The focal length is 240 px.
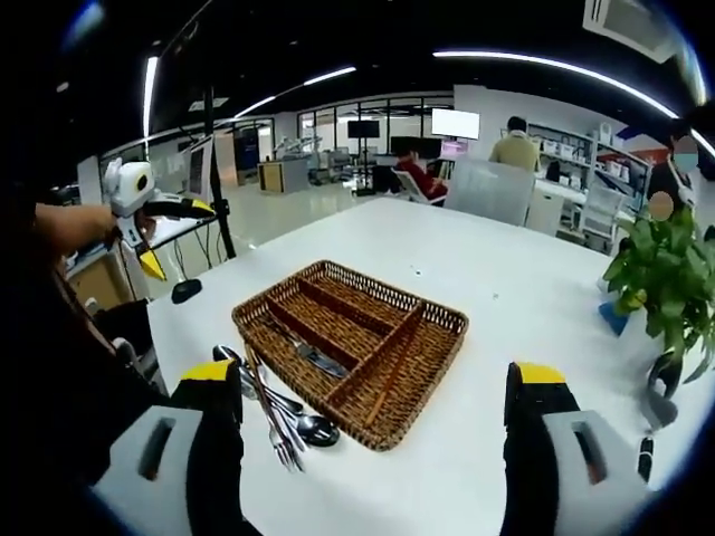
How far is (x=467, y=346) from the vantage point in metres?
0.367

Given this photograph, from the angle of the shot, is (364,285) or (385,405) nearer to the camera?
(385,405)

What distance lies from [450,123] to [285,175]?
3584 mm

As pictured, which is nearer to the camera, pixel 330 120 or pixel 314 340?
pixel 314 340

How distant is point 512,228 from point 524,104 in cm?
481.5

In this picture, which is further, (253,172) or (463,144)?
(253,172)

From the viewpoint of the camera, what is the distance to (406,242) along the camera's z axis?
0.736m

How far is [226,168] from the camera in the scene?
5.342 m

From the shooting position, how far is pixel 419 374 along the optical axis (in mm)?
320

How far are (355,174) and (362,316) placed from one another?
5699 millimetres

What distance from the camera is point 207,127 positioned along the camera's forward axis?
0.573 m

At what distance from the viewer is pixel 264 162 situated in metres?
4.864

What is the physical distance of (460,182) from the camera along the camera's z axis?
113.4cm

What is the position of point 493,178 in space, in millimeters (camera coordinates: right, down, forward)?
(604, -411, 1015)

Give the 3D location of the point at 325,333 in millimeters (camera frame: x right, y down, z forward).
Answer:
(-81, 129, 399)

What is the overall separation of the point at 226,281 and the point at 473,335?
60.5 cm

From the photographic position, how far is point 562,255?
0.657 meters
